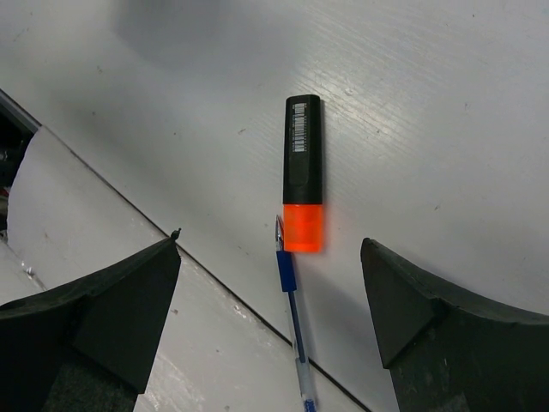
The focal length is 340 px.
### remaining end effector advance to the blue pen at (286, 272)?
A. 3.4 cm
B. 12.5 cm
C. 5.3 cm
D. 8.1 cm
A

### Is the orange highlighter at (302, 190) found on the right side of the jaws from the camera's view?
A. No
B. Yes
B

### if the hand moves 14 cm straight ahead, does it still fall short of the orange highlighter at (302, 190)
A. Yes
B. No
B

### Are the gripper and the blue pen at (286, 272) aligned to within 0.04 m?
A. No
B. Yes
A

